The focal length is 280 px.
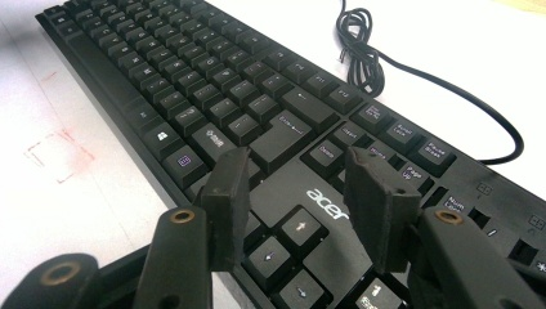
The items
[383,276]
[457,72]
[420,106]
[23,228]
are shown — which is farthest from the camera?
[457,72]

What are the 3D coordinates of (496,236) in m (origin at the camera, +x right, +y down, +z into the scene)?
(0.095, 0.035, 0.118)

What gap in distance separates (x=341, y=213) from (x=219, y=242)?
0.073 meters

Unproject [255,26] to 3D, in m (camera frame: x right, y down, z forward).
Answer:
(-0.016, -0.122, 0.267)

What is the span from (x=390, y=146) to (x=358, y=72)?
0.276 feet

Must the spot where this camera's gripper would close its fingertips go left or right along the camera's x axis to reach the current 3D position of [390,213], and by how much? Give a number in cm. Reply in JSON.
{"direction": "right", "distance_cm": 2.1}

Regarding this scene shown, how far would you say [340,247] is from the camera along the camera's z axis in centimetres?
12.2

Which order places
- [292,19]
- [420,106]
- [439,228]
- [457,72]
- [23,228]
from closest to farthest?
[439,228], [23,228], [420,106], [457,72], [292,19]

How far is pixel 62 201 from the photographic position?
15.9 centimetres

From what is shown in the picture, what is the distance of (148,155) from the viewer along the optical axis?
15.8 cm

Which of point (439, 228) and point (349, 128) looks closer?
point (439, 228)

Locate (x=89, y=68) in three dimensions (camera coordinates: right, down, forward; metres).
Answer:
(-0.135, -0.063, 0.205)

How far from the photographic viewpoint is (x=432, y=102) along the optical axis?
0.202m

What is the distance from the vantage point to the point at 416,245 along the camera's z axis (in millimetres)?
69

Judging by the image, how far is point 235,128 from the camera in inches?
6.26

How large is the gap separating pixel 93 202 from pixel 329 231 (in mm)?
131

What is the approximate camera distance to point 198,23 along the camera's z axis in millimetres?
228

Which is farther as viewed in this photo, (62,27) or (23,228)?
(62,27)

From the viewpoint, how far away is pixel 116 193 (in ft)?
0.528

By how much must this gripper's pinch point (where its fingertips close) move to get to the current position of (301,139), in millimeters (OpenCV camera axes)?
(7, -14, 41)

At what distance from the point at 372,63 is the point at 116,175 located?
0.591 feet

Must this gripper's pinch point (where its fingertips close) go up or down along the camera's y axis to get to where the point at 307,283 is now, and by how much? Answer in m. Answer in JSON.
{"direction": "down", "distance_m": 0.045}

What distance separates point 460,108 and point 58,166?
0.271m

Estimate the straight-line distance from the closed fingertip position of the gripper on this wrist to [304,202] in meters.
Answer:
0.029

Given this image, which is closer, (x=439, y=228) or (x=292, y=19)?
(x=439, y=228)

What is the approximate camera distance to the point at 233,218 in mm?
74
